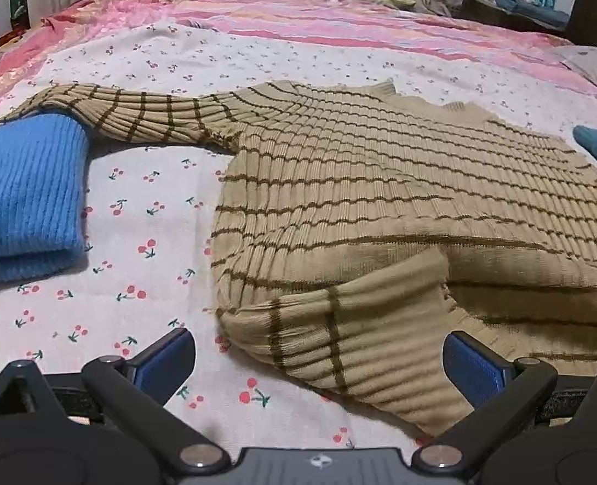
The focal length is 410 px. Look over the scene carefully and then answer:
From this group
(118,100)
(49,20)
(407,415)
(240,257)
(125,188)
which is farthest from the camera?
(49,20)

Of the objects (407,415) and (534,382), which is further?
(407,415)

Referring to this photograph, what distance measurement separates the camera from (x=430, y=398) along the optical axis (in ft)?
0.606

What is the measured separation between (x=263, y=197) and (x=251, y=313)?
0.104m

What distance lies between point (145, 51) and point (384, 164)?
1.343 ft

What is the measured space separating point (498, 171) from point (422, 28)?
728mm

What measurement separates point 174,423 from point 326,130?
336 mm

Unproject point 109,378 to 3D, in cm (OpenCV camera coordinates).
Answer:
(-4.5, 3.2, 8.5)

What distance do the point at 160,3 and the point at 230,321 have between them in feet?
3.548

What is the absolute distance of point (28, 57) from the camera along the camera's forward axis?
0.611 meters

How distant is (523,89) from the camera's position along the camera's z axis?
657 mm

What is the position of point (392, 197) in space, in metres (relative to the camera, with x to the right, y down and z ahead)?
(0.058, -0.028, 0.247)

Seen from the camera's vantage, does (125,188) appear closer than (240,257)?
No

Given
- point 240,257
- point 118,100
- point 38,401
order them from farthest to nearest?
point 118,100, point 240,257, point 38,401

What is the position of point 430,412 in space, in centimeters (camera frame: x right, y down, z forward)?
(6.4, 8.4, 18.3)

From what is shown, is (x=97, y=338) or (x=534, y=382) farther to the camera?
(x=97, y=338)

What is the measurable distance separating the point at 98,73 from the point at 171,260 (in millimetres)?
417

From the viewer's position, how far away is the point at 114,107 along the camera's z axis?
0.328 m

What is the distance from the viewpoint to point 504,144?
407 millimetres

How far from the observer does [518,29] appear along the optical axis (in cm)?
135.8

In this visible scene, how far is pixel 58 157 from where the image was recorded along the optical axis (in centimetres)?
25.7

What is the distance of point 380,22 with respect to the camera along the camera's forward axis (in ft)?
2.878

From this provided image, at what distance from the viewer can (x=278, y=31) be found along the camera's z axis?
2.356 feet
